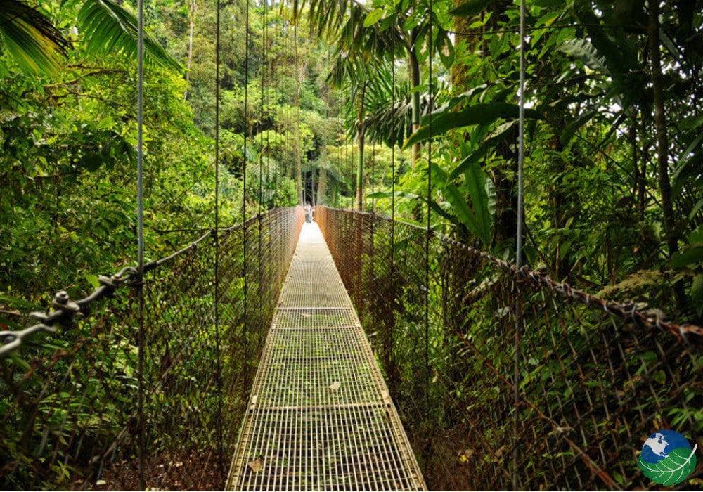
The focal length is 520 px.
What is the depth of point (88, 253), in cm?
334.5
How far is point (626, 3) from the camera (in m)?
1.922
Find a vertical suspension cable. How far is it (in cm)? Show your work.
Position in the image: (391, 267)
Endpoints: (391, 388), (394, 53)
Apparent size = √((394 - 391)² + (388 - 53)²) = 335 px
Physical size ≈ 257.0 cm
Distance from the camera = focal length · physical size / apparent size = 520 · 257.0 / 335 = 398.9 cm
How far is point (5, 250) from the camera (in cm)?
291.4
